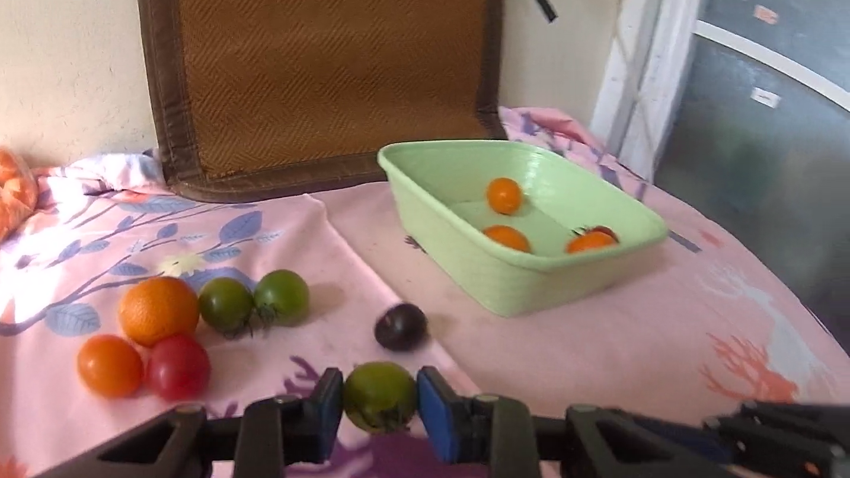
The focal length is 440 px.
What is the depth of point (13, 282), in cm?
21.1
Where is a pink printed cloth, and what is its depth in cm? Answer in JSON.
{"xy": [687, 340], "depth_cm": 25.3}
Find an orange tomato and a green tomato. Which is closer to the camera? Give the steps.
Orange tomato: at (505, 198), depth ≈ 34.1 cm
Green tomato: at (380, 396), depth ≈ 14.2 cm
Compare the depths: 14.2 < 34.1
Closer: green tomato
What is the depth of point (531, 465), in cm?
7.1
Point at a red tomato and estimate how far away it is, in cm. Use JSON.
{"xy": [179, 366], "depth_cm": 16.7}
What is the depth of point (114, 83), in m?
0.319
